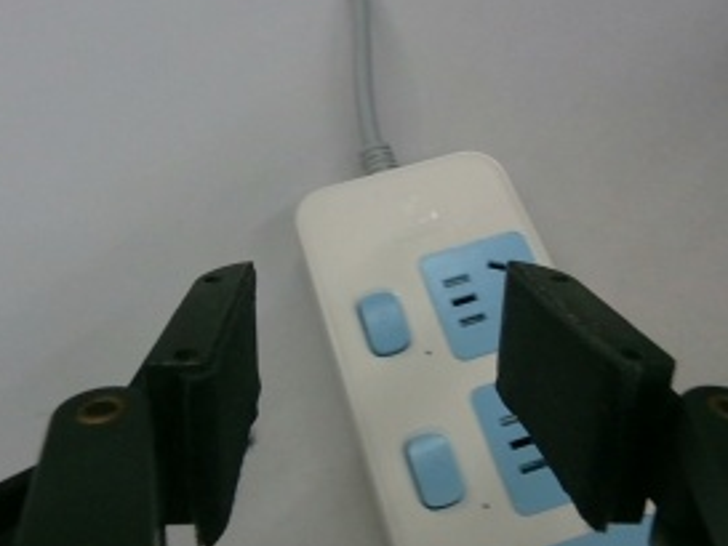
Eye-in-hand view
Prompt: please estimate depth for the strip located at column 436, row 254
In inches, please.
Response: approx. 7.1 inches

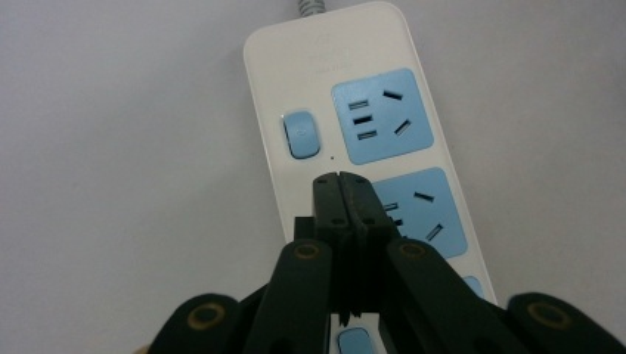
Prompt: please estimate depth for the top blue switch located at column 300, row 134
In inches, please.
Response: approx. 5.0 inches

